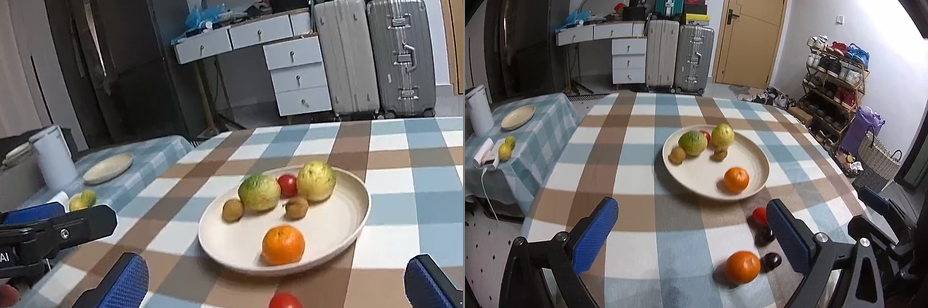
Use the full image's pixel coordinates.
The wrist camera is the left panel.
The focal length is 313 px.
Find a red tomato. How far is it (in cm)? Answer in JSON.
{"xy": [287, 185], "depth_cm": 40.2}
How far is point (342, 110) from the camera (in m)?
1.883
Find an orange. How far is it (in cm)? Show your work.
Pixel: (283, 245)
Opposite edges: (261, 245), (305, 245)
Apparent size = 305 - 261 = 44 px
Real size ≈ 4.2 cm
Distance = focal length × real size / apparent size = 313 × 4.2 / 44 = 29.9 cm
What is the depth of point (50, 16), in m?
2.110
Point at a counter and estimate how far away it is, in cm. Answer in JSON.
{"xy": [455, 186], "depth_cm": 34.8}
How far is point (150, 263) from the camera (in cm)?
34.8
